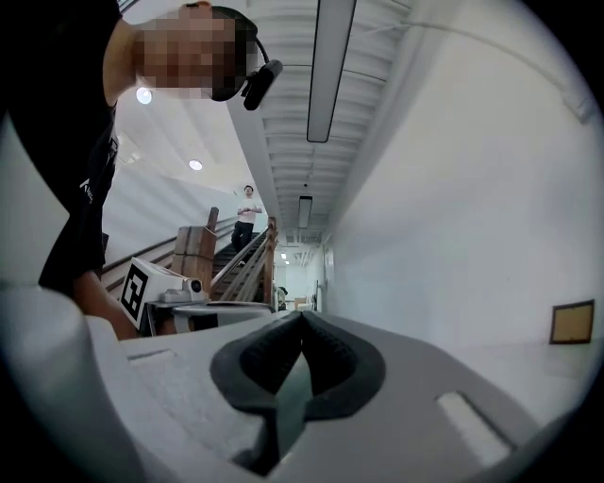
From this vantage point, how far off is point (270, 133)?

approx. 155 cm

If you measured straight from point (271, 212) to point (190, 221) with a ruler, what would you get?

approx. 180 cm

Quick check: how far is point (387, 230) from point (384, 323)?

approx. 86 cm

